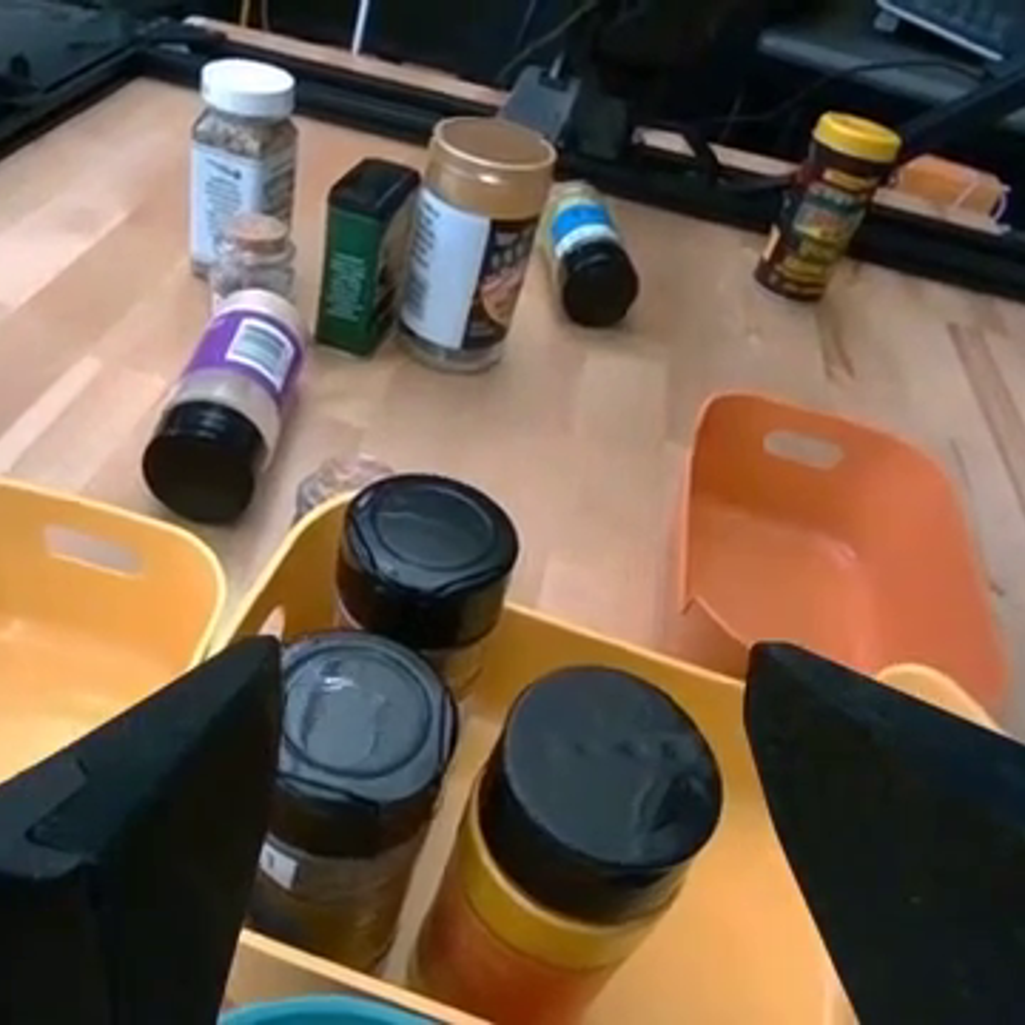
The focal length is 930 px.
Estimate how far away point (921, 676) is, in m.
0.260
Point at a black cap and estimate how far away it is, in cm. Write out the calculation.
Location: (605, 778)
Opposite edges: (544, 906), (653, 687)
Span in the image = √((653 - 544)² + (906 - 687)²) = 245 px
Real span ≈ 4.8 cm
Distance from the camera = focal length × real span / span in the image = 930 × 4.8 / 245 = 18.2 cm
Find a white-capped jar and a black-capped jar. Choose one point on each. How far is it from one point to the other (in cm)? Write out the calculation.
White-capped jar: at (243, 138), depth ≈ 45.6 cm
Black-capped jar: at (428, 556), depth ≈ 22.1 cm
Gap across the image ≈ 21.7 cm
Depth gap = 45.6 - 22.1 = 23.5 cm
Distance = √(gap across the image² + depth gap²) = √(21.7² + 23.5²) = 32.0 cm
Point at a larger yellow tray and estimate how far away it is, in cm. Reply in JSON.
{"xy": [41, 613], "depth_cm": 30.6}
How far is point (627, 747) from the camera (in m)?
0.177
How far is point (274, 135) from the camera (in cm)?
46.1
